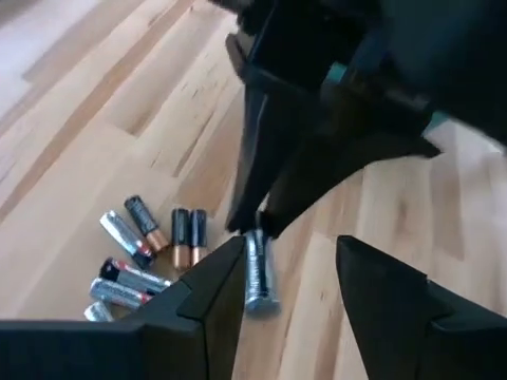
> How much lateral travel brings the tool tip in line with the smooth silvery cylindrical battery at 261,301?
11mm left.
